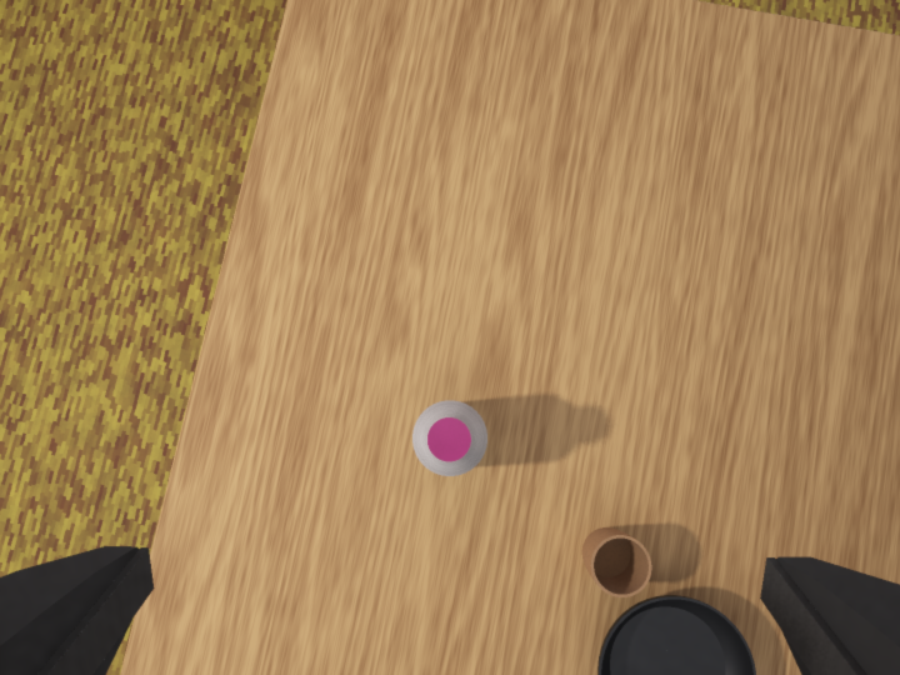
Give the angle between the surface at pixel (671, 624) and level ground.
roughly 0 deg
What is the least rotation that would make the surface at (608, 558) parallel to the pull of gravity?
roughly 90 deg
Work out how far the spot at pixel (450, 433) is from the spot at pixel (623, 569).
roughly 211 mm
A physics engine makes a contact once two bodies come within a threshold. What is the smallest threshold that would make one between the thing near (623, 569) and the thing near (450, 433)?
roughly 110 mm
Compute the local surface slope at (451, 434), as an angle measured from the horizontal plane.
roughly 0 deg
